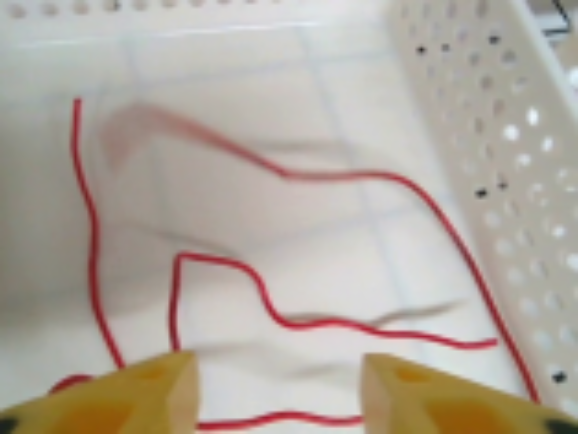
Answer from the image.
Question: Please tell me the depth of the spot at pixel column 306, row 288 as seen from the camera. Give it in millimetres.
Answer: 208

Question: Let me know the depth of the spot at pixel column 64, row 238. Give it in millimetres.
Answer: 194

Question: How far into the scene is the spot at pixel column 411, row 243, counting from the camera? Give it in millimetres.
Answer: 227

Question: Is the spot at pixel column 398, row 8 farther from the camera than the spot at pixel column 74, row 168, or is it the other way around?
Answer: spot at pixel column 398, row 8

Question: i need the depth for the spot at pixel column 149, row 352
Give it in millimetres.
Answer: 185

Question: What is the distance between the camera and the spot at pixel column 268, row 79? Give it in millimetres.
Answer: 245

